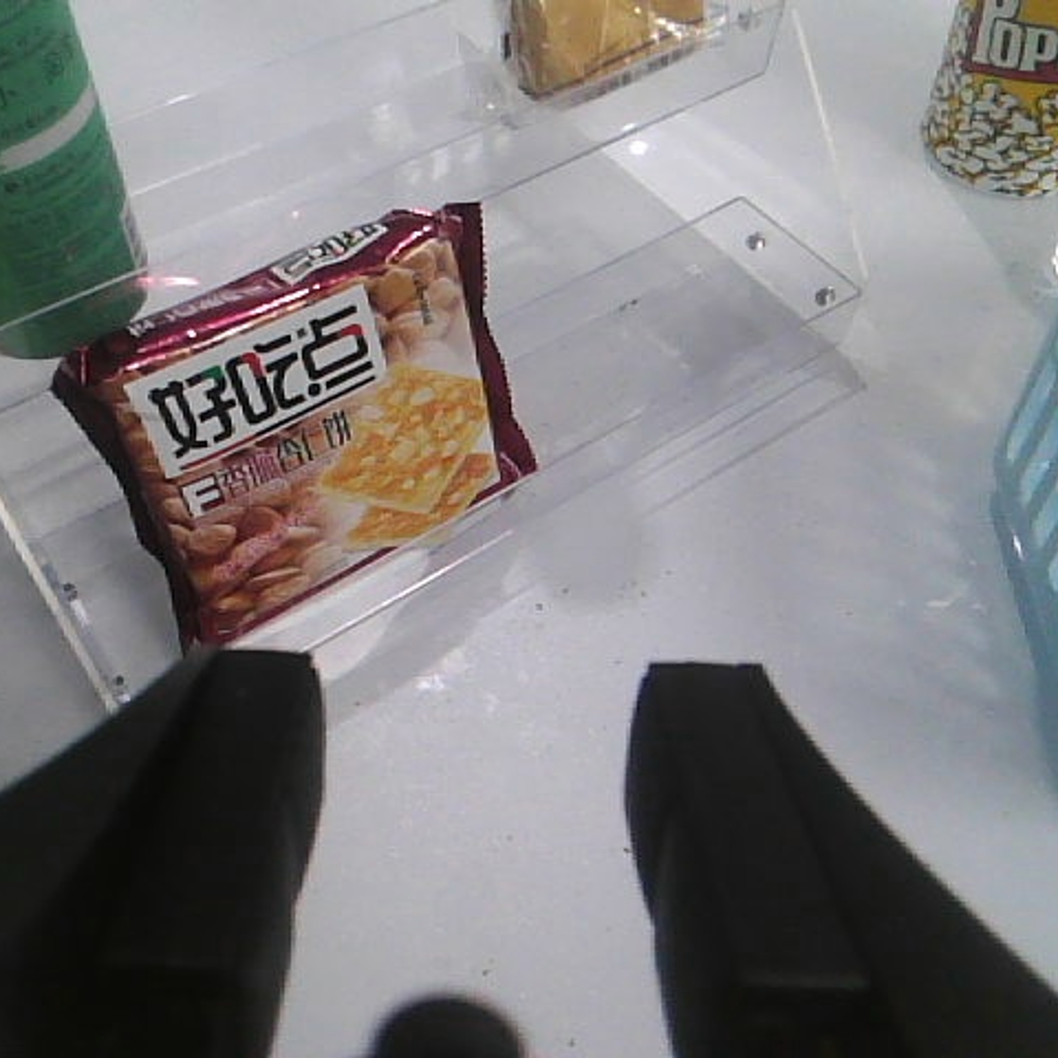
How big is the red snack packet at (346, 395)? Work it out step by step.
Actual span ≈ 13.4 cm
Edge pixels: (130, 507), (485, 325)
Apparent span = √((485 - 130)² + (507 - 325)²) = 399 px
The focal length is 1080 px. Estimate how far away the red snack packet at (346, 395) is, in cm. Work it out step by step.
Depth = focal length · actual span / apparent span = 1080 · 13.4 / 399 = 36.3 cm
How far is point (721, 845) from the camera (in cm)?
8.5
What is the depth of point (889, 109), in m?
0.604
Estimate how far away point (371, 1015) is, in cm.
33.0
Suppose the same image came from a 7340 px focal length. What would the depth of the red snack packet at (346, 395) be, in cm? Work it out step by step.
Depth = focal length · actual span / apparent span = 7340 · 13.4 / 399 = 246.5 cm
